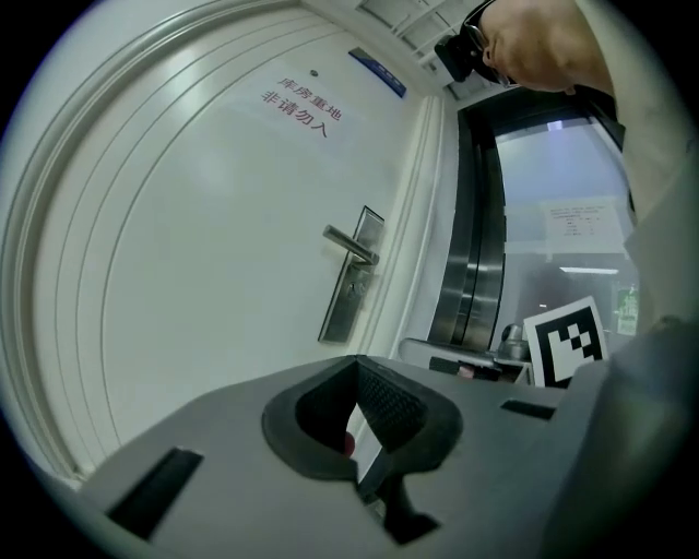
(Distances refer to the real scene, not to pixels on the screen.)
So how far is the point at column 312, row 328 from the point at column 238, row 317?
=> 0.147 meters
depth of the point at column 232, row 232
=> 0.243 meters
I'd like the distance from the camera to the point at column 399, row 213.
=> 0.424 meters
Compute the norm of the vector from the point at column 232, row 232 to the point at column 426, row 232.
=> 0.473 meters
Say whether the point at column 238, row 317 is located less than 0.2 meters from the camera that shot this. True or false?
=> false
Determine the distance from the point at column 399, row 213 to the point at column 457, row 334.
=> 0.453 meters
